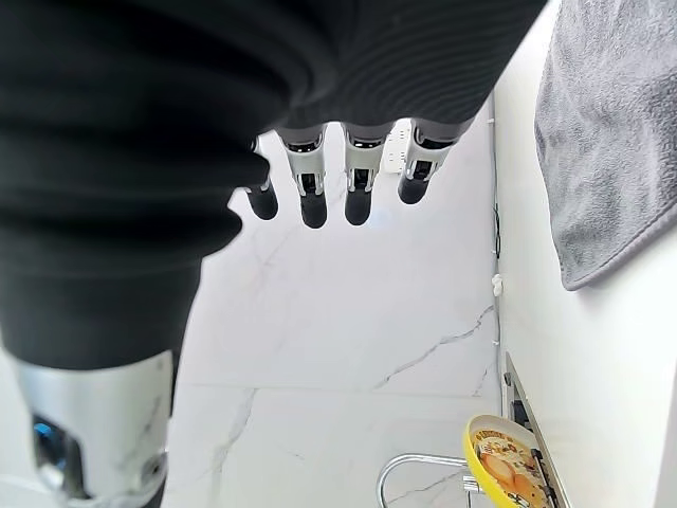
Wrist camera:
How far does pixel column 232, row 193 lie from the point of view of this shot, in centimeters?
It's roughly 6.7 cm from the lens.
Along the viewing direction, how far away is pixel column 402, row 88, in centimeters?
7.6 cm or so.
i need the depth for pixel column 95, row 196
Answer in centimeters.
Close to 4.6 cm.
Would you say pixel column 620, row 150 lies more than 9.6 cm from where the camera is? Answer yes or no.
yes
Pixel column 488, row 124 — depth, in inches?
I'd say 27.5 in.
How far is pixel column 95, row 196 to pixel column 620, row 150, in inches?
~11.8 in
